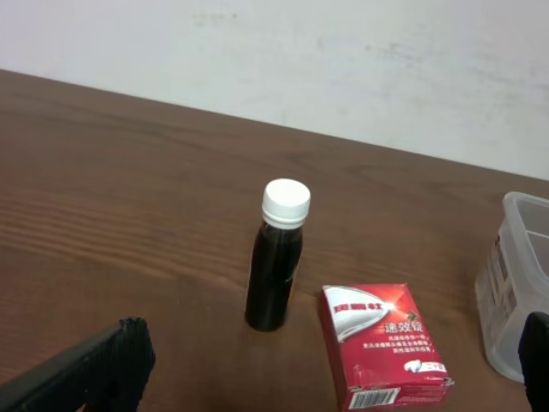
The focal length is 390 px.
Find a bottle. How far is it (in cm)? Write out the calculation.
Position in the image: (278, 249)
Opposite edges: (254, 251), (298, 259)
Size in pixels = √((298 - 254)² + (259 - 251)²) = 45 px
Real size ≈ 3.0 cm
Depth = focal length · real size / size in pixels = 390 · 3.0 / 45 = 26.0 cm
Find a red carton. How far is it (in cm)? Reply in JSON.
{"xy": [389, 370], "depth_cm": 24.4}
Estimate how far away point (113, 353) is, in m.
0.080
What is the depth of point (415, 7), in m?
0.499
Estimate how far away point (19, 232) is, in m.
0.320
